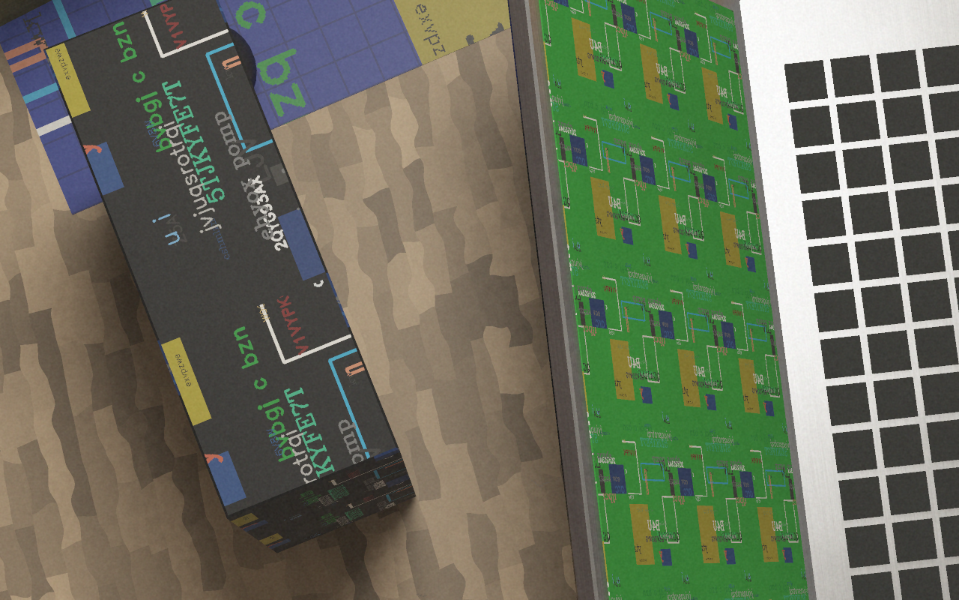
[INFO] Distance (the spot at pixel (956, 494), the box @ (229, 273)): 34.2 cm
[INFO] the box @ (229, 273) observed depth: 89.1 cm
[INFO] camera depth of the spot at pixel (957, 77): 110.4 cm
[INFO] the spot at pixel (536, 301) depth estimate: 110.4 cm
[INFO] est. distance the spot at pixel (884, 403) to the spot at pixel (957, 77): 13.7 cm
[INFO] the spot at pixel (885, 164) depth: 110.0 cm
